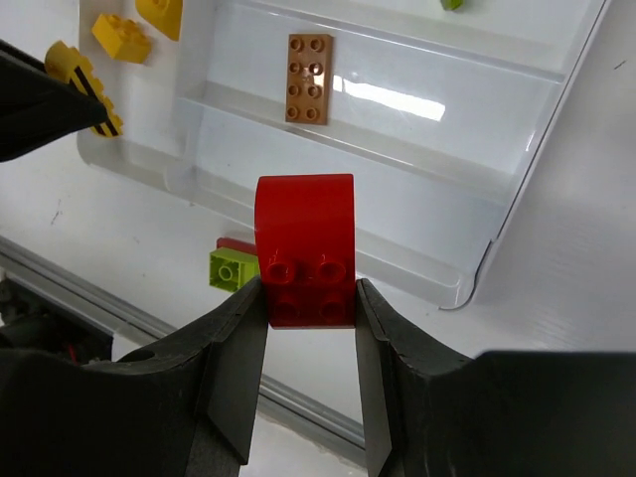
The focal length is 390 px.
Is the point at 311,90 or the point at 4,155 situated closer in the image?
the point at 4,155

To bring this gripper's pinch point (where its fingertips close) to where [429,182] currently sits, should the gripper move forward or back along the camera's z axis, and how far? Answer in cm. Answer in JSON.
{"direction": "forward", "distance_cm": 13.7}

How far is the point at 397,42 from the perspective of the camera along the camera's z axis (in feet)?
0.886

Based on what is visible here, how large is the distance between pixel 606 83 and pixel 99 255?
0.498 m

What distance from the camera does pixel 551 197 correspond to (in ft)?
0.863

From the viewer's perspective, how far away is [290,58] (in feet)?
0.962

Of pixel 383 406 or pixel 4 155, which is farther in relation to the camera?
pixel 4 155

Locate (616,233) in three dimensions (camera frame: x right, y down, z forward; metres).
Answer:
(0.191, -0.002, 0.254)

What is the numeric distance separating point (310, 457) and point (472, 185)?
1.038 ft

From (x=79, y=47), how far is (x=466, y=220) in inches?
13.65

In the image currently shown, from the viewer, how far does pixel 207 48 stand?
1.044 feet

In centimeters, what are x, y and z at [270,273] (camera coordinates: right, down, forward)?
(-1.8, 1.2, 12.6)

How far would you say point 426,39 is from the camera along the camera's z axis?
26.3cm

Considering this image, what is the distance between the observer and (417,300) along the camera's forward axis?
0.317 metres

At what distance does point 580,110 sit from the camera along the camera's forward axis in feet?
0.801

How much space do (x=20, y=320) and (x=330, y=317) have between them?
51.1cm

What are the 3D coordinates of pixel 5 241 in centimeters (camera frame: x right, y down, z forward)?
(-42.8, 0.8, 51.3)

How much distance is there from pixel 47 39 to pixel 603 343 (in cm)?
56.7

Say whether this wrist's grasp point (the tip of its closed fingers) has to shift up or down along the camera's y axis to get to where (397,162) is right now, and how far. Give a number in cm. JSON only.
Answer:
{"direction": "up", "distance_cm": 7.4}

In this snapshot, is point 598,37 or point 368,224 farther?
point 368,224

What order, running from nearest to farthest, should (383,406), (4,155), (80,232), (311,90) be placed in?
(383,406) < (4,155) < (311,90) < (80,232)

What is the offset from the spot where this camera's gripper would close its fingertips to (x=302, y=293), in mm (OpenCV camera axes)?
(-2, 1, -16)

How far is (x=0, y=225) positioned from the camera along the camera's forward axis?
505 mm

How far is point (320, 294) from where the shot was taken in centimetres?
13.3

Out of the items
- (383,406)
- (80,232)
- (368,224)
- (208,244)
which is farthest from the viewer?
(80,232)

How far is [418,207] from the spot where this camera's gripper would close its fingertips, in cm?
16.9

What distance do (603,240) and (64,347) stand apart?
0.595 meters
